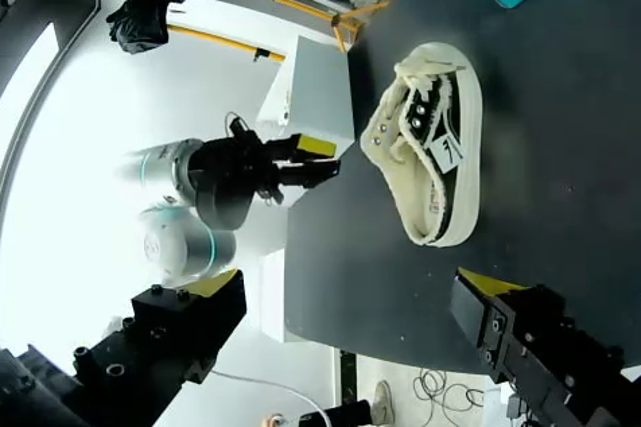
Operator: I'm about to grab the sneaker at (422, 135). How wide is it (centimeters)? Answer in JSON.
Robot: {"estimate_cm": 13.5}
